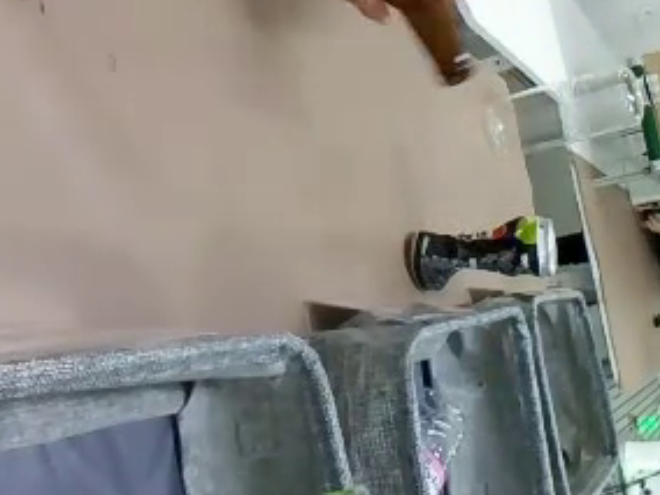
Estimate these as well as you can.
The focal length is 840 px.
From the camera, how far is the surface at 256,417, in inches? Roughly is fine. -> I'd estimate 18 inches.
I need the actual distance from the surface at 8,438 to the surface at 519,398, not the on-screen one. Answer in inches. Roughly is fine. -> About 19 inches apart.
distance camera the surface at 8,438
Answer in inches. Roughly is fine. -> About 13 inches from the camera.
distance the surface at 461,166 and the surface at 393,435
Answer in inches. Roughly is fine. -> They're about 21 inches apart.
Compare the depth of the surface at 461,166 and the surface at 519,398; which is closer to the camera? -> The surface at 519,398 is closest.
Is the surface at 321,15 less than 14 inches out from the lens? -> no
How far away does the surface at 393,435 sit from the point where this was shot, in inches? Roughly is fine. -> Roughly 18 inches from the viewpoint.
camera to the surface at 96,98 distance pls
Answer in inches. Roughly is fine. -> It's 18 inches away.
